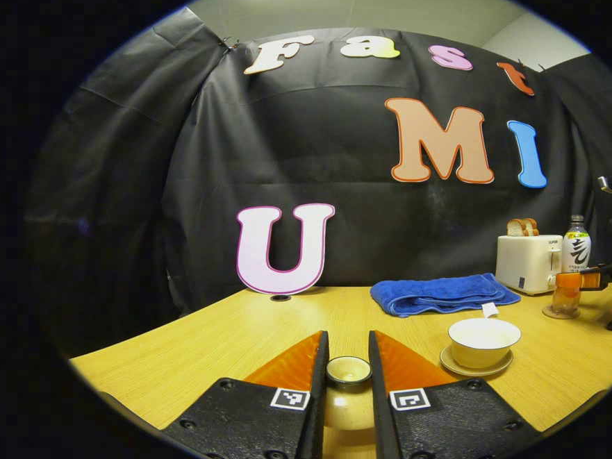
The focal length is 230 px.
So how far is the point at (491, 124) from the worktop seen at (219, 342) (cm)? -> It comes to 99.5 centimeters.
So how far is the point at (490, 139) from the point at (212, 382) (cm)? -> It comes to 94.1 centimeters.
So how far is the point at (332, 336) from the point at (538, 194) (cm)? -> It comes to 84.0 centimeters.
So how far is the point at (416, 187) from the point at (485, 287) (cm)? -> It comes to 36.5 centimeters.
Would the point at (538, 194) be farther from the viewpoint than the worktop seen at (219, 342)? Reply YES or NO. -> YES
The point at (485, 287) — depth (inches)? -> Its depth is about 14.9 inches.
